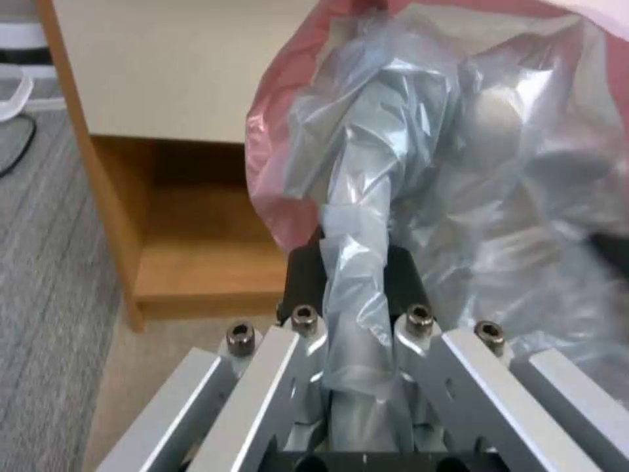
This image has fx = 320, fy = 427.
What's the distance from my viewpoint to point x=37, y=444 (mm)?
404

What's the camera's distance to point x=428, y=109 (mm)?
112

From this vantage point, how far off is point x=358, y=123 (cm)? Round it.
11

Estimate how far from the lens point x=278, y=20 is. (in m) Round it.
0.29

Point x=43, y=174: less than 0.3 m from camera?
no

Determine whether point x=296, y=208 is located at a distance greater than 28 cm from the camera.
no

